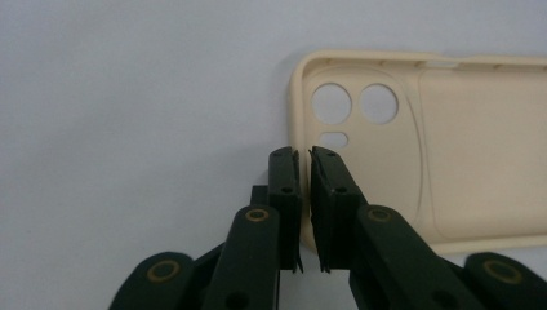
| nearer to lens (the surface at 70,274 / the surface at 337,26) | The surface at 70,274 |
| measured depth of the surface at 243,187 | 11.0 cm |
| the surface at 98,249 z distance from camera | 10.2 cm |
